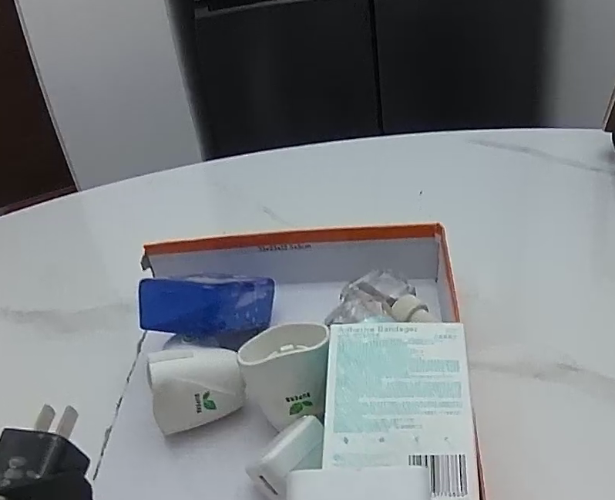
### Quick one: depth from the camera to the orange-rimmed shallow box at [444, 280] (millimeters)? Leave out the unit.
382

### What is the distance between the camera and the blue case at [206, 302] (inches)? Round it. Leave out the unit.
13

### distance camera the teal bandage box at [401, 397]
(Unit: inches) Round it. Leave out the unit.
10

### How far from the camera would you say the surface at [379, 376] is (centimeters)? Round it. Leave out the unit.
27

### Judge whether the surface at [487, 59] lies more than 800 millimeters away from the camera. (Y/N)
Y.

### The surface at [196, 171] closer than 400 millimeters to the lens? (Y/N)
N.

